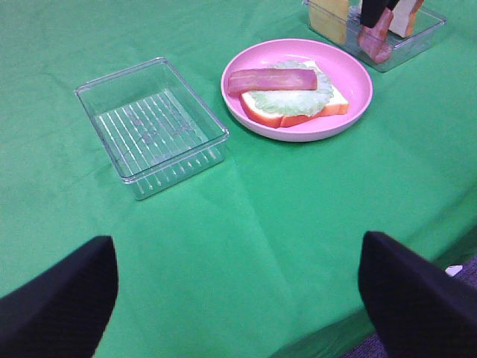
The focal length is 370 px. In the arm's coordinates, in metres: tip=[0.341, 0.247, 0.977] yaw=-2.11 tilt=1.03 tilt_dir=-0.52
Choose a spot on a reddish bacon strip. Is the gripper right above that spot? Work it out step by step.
Reddish bacon strip: at (256, 78)
Spot straight below the gripper: below the picture
Error right in the picture ≈ 0.025 m
Error up in the picture ≈ 0.371 m
Picture right, in the arm's axes = (cos(yaw), sin(yaw)) = (cos(-2.11), sin(-2.11)) = (-0.513, -0.858)
Picture up, in the arm's axes = (-sin(yaw), cos(yaw)) = (0.858, -0.513)
Move = error right · picture right + error up · picture up = 0.025 · (-0.513, -0.858) + 0.371 · (0.858, -0.513) = (0.305, -0.212) m
New position = tip + move = (0.341, 0.247) + (0.305, -0.212) = (0.646, 0.035) m
Length of the move = √(0.305² + (-0.212)²) = 0.371 m
Lined up (within 0.02 m)? 0.371 ≥ 0.02, so no
